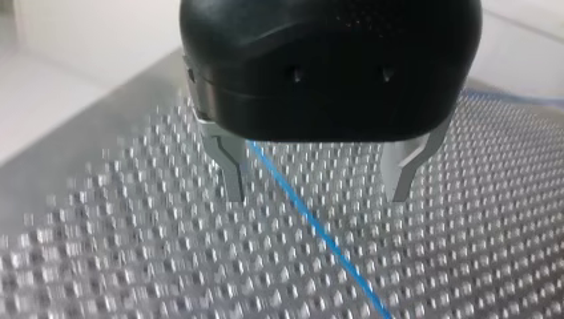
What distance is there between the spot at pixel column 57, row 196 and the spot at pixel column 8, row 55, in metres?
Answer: About 1.593 meters apart.
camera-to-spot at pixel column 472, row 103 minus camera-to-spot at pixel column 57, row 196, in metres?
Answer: My estimate is 0.344 meters.
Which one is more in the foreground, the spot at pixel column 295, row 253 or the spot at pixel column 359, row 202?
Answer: Should be the spot at pixel column 295, row 253.
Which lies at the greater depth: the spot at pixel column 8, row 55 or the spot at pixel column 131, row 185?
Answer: The spot at pixel column 8, row 55, by depth.
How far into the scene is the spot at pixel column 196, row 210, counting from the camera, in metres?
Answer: Roughly 0.304 meters from the viewpoint.
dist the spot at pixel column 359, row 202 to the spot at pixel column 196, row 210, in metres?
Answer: About 0.147 meters apart.
